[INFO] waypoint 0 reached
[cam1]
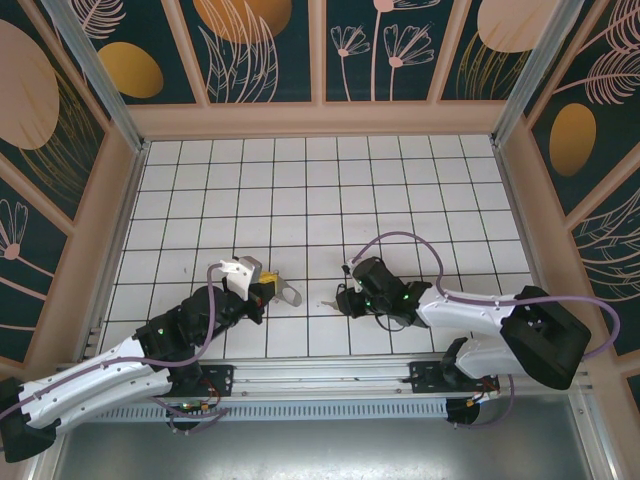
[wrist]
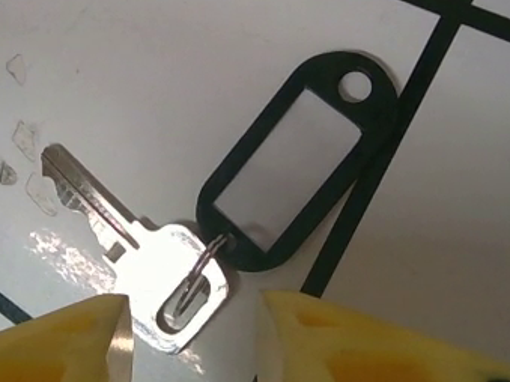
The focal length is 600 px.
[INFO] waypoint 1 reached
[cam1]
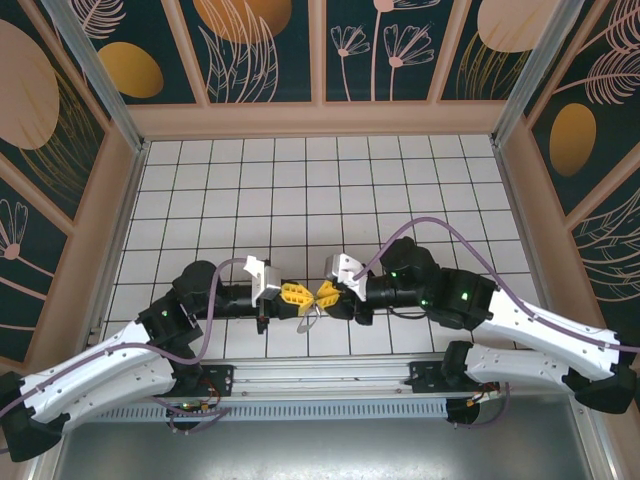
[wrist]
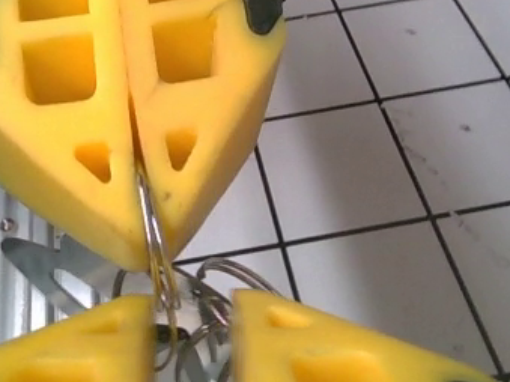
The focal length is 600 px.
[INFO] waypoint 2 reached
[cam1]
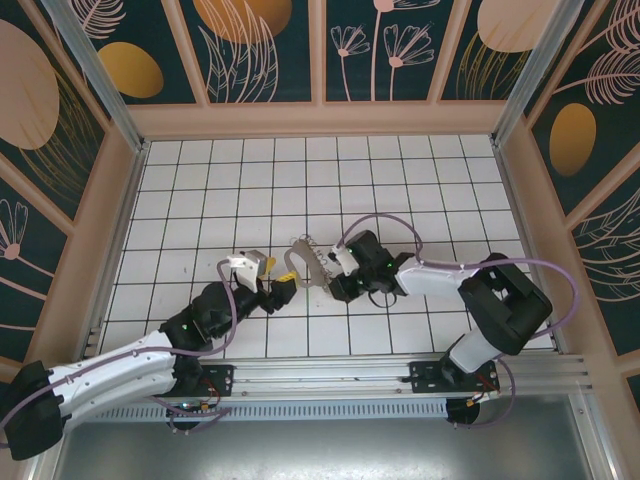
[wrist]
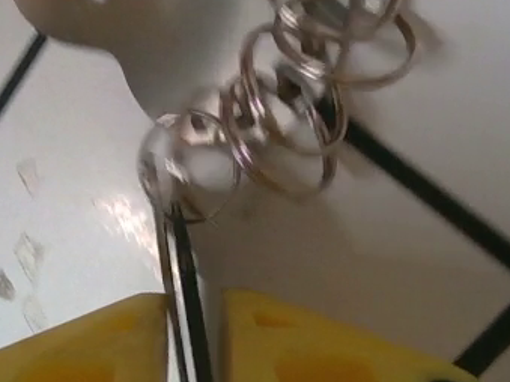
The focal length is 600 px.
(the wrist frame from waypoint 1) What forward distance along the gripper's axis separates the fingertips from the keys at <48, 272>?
21.8 cm.
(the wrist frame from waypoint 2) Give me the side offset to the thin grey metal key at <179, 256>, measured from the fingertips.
0.2 cm to the left.
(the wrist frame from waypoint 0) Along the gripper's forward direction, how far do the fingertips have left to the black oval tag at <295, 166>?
3.2 cm.
